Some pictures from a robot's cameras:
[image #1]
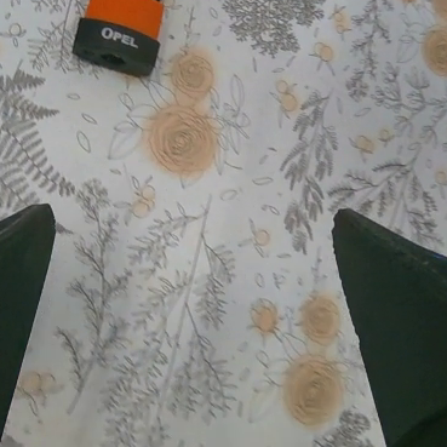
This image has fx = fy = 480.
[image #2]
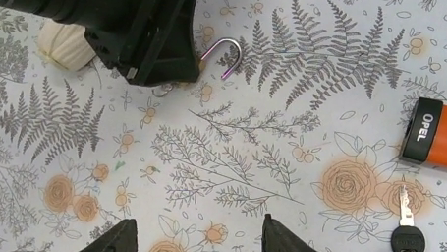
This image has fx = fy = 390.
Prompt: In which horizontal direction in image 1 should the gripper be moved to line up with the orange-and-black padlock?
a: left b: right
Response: a: left

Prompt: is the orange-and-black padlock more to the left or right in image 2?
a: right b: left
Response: a: right

